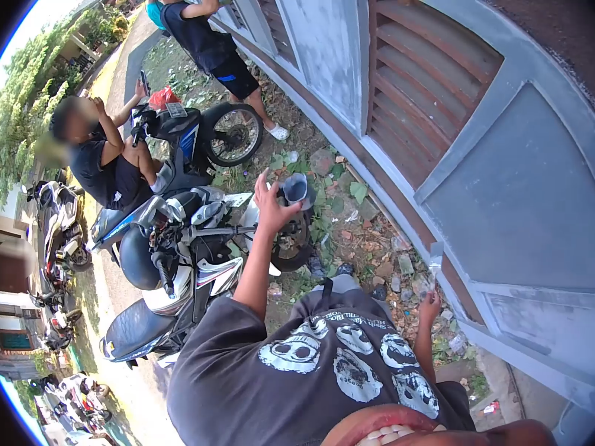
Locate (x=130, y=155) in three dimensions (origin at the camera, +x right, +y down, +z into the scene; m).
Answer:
(-0.956, -0.377, 0.999)

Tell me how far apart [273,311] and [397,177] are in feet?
4.109

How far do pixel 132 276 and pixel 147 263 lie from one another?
8.1cm

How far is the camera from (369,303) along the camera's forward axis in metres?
0.578

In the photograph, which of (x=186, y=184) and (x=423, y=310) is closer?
(x=423, y=310)

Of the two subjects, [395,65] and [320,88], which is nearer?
[395,65]

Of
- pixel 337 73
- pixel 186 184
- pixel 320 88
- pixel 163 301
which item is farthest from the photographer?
pixel 186 184

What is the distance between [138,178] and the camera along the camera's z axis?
1.240 m

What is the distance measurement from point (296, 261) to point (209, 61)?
4.474 ft

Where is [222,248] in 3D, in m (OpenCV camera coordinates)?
(-0.392, 0.130, 1.137)

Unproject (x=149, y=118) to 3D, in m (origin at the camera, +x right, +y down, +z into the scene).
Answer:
(-0.879, -0.606, 1.030)

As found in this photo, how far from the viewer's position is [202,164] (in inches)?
59.71

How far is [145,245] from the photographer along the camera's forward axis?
0.720m

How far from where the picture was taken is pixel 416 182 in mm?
866

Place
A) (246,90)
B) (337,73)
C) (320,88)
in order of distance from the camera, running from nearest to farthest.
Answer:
(337,73)
(320,88)
(246,90)

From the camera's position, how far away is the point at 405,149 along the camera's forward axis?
779 millimetres

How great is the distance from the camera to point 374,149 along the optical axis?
101.2 cm

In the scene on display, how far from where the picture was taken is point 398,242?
135.9cm

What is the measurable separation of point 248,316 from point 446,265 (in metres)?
1.003

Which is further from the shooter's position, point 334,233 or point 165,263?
point 334,233

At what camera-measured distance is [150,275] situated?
2.413ft

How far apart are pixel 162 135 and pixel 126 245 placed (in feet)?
2.612

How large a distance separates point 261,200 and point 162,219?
403 millimetres
